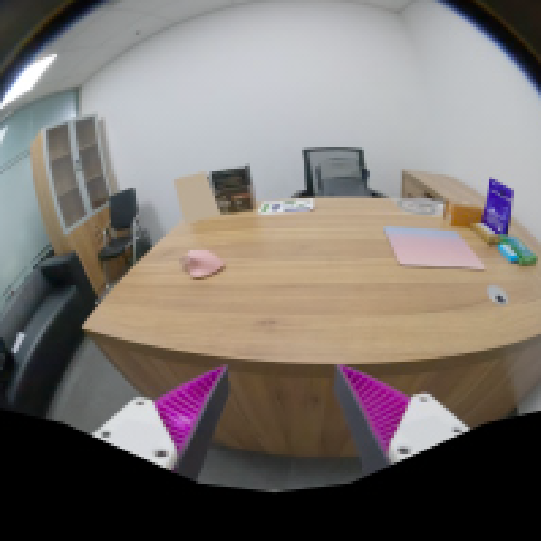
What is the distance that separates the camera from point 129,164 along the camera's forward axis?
2055 millimetres

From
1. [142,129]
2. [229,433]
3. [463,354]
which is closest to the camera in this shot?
[463,354]

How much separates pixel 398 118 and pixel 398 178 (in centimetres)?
56.9

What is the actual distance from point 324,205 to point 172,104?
1938 millimetres

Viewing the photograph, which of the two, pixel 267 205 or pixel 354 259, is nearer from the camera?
pixel 354 259

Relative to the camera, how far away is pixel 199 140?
6.156 feet

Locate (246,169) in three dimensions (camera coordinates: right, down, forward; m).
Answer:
(-0.089, -0.364, 0.805)

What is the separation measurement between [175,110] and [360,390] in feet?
7.993

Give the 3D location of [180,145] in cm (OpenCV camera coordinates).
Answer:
(-85.4, -119.1, 191.7)

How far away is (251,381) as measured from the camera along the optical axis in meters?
0.371

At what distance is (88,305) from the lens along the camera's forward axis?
1491 mm

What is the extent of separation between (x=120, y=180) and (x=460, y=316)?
2.968m

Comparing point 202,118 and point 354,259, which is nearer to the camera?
point 354,259

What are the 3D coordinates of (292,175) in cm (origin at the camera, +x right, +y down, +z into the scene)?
(18.7, -83.6, 196.8)

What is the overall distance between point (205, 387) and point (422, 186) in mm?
1447

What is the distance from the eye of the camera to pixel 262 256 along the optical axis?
56.6 centimetres

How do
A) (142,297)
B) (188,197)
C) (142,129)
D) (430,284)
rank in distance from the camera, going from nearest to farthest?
1. (430,284)
2. (142,297)
3. (188,197)
4. (142,129)

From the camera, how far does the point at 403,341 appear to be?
0.997 ft

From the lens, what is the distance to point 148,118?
1.759 metres

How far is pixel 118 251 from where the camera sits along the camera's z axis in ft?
6.091

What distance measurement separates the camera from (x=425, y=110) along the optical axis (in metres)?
1.358

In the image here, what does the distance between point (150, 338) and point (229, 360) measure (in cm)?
16.2
